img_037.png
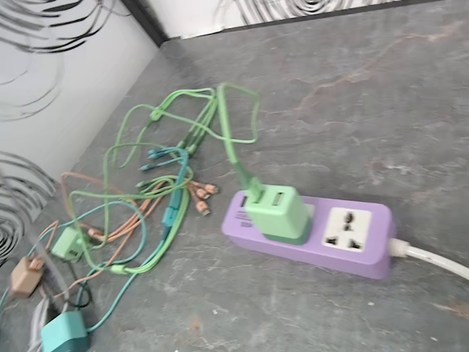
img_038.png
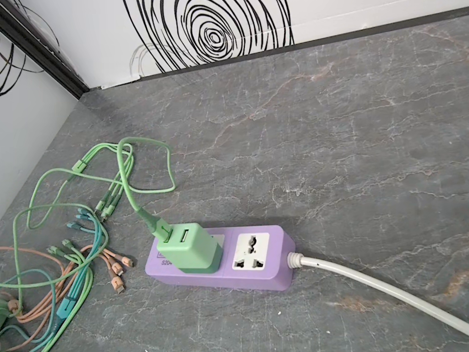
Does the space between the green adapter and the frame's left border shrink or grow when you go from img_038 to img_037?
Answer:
Grow.
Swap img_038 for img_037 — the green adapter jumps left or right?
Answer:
Right.
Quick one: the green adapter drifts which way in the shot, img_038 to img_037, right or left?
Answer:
Right.
